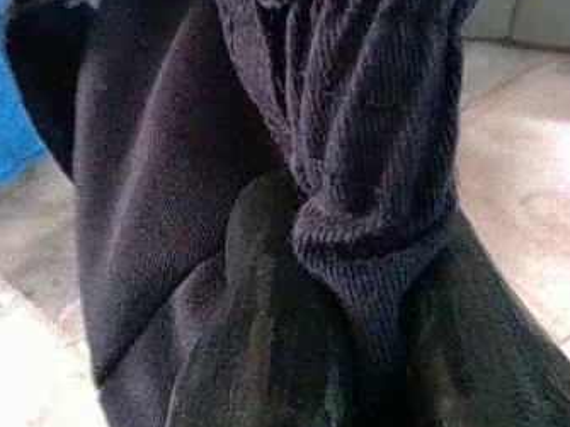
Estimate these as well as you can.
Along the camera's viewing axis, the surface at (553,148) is 951 mm out.
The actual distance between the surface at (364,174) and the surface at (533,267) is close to 852 mm.
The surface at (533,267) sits 854 mm from the camera.
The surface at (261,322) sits 61 mm from the camera.
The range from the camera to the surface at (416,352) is 62 mm.
